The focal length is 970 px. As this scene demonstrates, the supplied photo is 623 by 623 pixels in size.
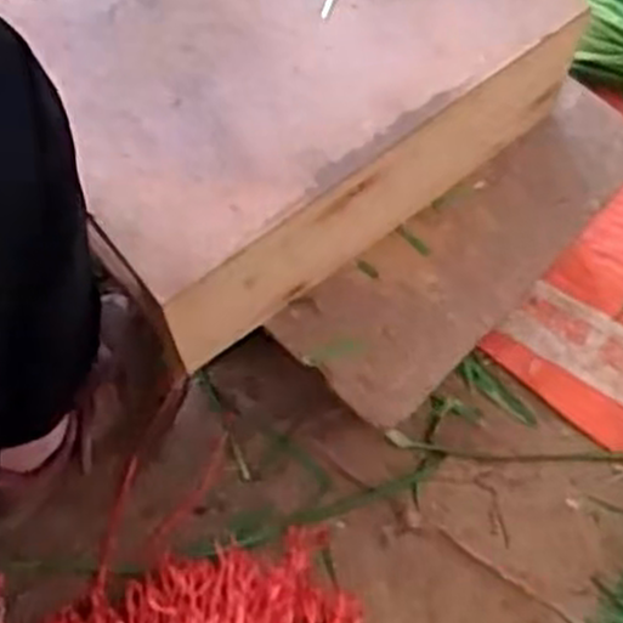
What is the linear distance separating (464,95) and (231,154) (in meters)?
0.161

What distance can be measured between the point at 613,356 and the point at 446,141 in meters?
0.286

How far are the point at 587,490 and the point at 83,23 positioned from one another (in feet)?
1.766

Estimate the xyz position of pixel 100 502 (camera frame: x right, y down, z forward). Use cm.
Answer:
(-17.2, 15.5, 79.2)

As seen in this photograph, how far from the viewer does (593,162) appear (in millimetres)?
773

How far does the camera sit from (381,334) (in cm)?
70.7

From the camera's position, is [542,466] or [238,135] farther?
[542,466]

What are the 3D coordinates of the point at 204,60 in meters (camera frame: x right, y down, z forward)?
(-0.072, -0.170, 0.648)

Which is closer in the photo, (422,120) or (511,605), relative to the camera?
(422,120)

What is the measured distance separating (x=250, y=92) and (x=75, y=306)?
0.688 ft

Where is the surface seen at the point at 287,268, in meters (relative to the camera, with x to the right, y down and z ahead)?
(-0.016, -0.030, 0.663)

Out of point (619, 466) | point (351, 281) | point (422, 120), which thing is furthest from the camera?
point (619, 466)

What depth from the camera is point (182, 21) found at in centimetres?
65.1

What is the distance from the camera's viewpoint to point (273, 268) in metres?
0.650

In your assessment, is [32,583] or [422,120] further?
[32,583]

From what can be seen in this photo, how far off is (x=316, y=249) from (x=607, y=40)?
1.394ft

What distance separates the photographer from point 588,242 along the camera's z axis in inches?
34.89

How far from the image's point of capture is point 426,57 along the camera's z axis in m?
0.645

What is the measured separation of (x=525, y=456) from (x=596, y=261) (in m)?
0.195

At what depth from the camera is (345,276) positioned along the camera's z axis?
72.4 cm

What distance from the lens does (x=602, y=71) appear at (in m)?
0.919

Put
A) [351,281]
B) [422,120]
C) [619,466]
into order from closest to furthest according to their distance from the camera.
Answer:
[422,120], [351,281], [619,466]

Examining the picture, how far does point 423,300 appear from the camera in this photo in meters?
0.713
